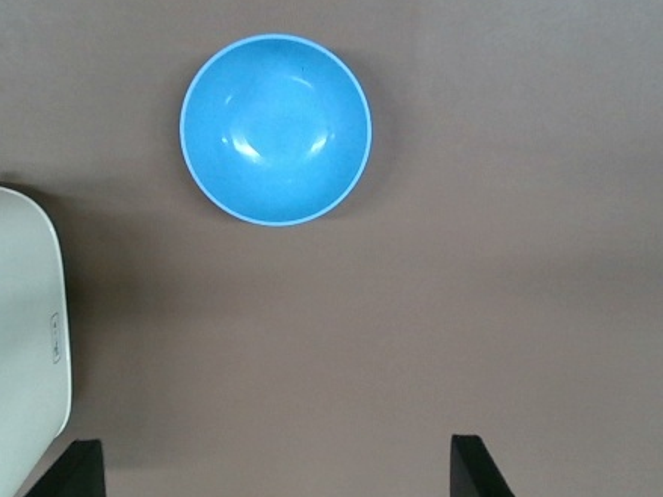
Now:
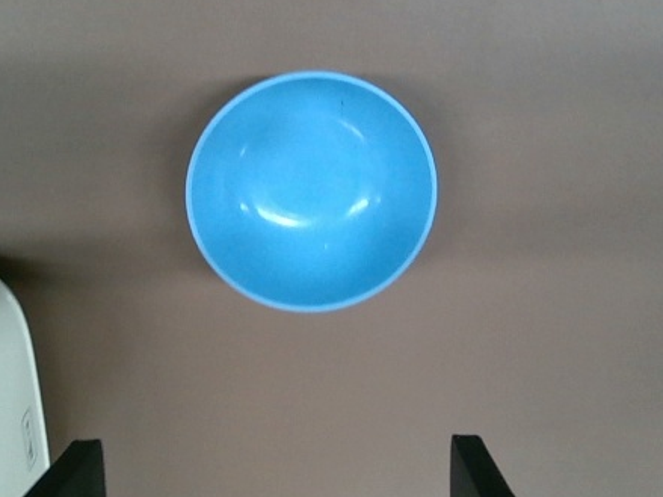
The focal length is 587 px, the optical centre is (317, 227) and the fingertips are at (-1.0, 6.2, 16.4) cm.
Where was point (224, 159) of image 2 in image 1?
[209, 103]
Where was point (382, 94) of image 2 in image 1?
[326, 51]
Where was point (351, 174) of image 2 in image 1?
[311, 121]
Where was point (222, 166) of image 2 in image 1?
[209, 109]
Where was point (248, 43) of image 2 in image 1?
[232, 23]
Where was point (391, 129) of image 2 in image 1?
[339, 85]
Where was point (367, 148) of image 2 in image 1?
[323, 102]
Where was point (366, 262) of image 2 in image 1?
[322, 187]
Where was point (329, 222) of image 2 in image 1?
[294, 158]
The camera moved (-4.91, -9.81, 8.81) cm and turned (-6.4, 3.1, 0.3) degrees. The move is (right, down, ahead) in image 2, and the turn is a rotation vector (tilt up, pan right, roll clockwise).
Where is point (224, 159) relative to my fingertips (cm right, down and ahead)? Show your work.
In image 1: (209, 103)
Lens distortion: small
With the camera's turn undone = (209, 103) rotated by (6.4, -3.1, -0.3) degrees = (171, 31)
Shift in y = 31 - 159 = -128 px
Pixels from centre = 31 - 227 = -196 px
Depth = (focal length · move down - pixels from centre · move ahead) / shift = (587 · (-9.81) - (-196) · 8.81) / (-128) = (-5758.47 - (-1726.76)) / (-128) = -4031.71 / (-128) = 31.5 cm
Right of the camera = (x - centre x) · depth / focal length = (224 - 317) · 31.5 / 587 = -5.0 cm
Down from the camera = (y - centre y) · depth / focal length = (159 - 227) · 31.5 / 587 = -3.6 cm
From the fingertips = (right, down, depth) - fingertips = (-5.0, -3.6, 31.5) - (-1.0, 6.2, 16.4) = (-4.0, -9.8, 15.1) cm
If I closed now, would that point be between the fingertips? no
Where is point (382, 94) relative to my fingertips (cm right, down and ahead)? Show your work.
In image 1: (326, 51)
Lens distortion: small
With the camera's turn undone = (326, 51) rotated by (6.4, -3.1, -0.3) degrees = (293, -23)
Shift in y = -23 - 94 = -117 px
Pixels from centre = -23 - 227 = -250 px
Depth = (focal length · move down - pixels from centre · move ahead) / shift = (587 · (-9.81) - (-250) · 8.81) / (-117) = (-5758.47 - (-2202.5)) / (-117) = -3555.97 / (-117) = 30.4 cm
Right of the camera = (x - centre x) · depth / focal length = (382 - 317) · 30.4 / 587 = 3.4 cm
Down from the camera = (y - centre y) · depth / focal length = (94 - 227) · 30.4 / 587 = -6.9 cm
From the fingertips = (right, down, depth) - fingertips = (3.4, -6.9, 30.4) - (-1.0, 6.2, 16.4) = (4.4, -13.1, 14.0) cm
If I closed now, would that point be between the fingertips? no
